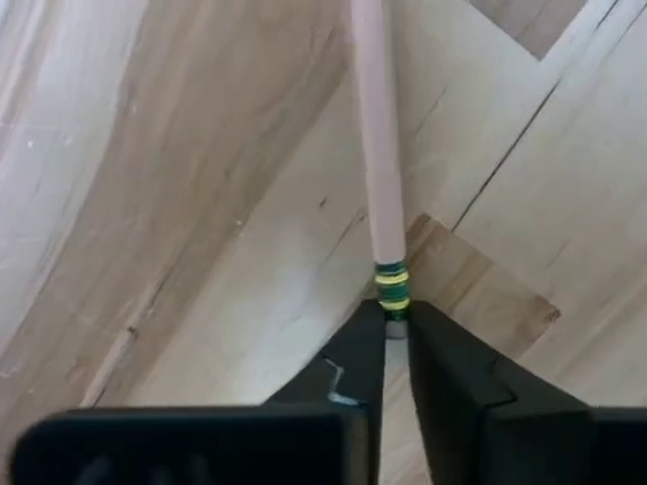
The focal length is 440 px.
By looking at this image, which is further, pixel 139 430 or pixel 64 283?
pixel 64 283

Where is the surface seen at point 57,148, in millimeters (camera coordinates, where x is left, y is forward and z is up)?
(60, 105, 21)

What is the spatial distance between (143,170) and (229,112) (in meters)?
0.025

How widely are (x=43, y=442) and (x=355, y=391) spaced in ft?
0.123

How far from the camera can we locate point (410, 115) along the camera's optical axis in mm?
92

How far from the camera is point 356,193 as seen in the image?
0.098 m

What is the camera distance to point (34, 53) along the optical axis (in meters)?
0.099

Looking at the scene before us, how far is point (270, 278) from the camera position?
0.108m

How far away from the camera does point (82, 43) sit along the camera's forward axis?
9.7cm

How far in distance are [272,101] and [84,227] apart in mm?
56

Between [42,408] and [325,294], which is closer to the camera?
[325,294]

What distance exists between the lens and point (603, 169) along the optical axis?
8.9cm

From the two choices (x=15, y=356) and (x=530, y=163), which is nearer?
(x=530, y=163)

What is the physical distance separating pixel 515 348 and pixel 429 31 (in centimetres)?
7.6

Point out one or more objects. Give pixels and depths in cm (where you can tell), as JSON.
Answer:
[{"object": "green-and-yellow band", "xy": [392, 286]}, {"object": "wooden pencil", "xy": [375, 135], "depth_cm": 9.2}]

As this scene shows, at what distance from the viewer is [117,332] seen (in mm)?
118

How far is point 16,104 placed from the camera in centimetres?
10.3

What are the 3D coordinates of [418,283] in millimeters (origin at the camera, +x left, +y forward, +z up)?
(-23, 103, -10)
